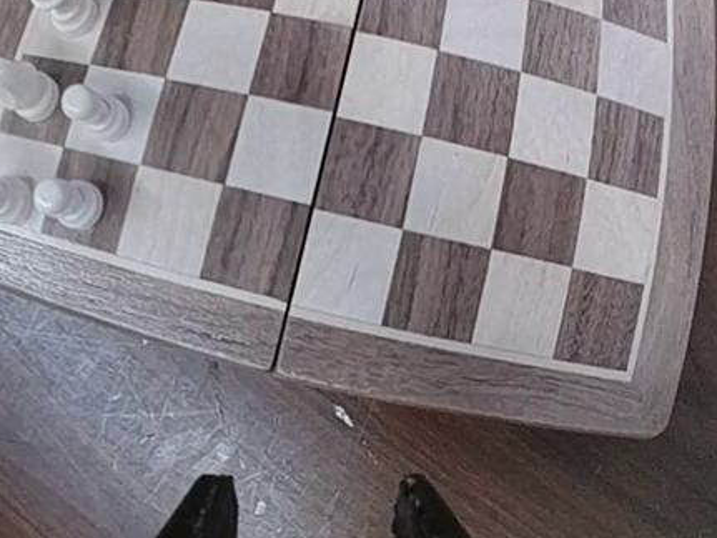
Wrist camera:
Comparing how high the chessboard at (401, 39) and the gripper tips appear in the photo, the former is higher.
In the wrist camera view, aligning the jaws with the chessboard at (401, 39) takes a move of 3 cm to the right and 6 cm up.
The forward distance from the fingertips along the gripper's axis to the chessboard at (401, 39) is 13 cm.
